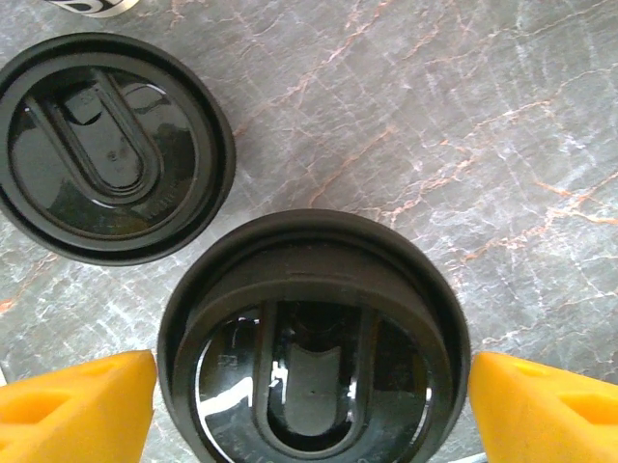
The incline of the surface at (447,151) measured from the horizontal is 0°.
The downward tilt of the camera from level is 79°.
